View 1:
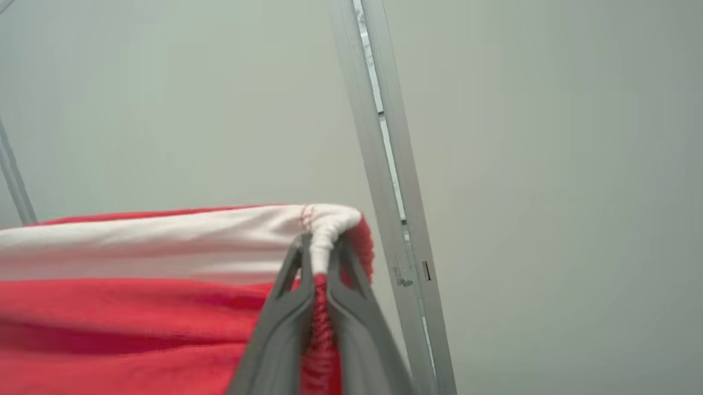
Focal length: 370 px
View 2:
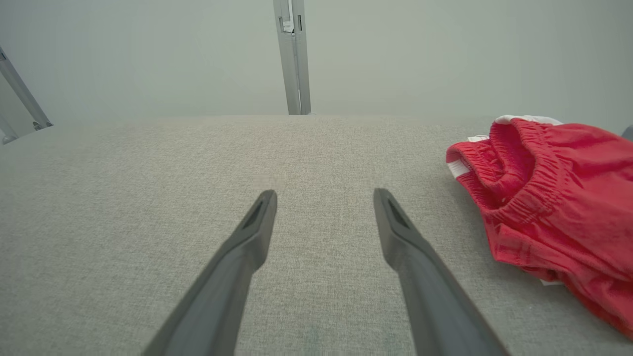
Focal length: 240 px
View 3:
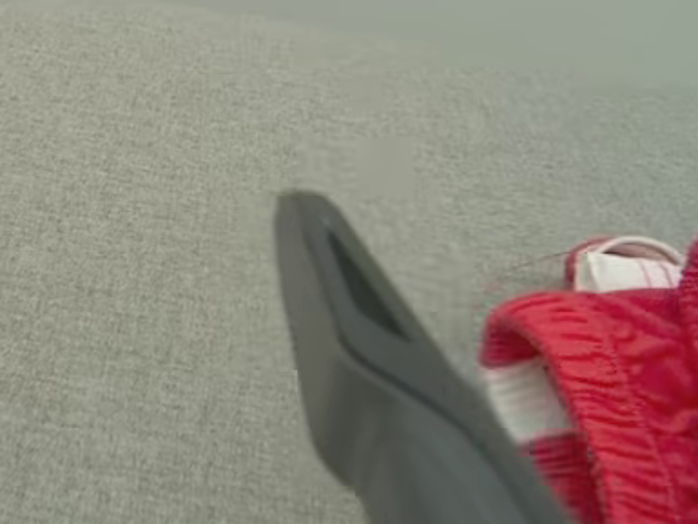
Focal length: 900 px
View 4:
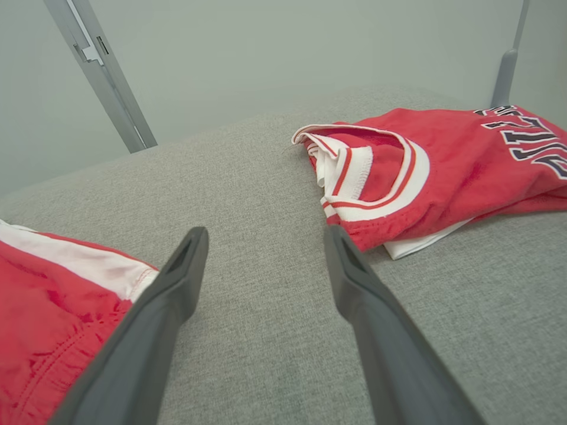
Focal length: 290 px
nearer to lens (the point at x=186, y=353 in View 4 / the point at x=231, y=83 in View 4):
the point at x=186, y=353 in View 4
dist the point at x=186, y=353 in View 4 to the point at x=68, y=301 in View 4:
4 in
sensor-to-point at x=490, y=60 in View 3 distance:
17 in
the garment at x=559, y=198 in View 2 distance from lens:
5 in
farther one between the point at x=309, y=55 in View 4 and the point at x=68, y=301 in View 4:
the point at x=309, y=55 in View 4
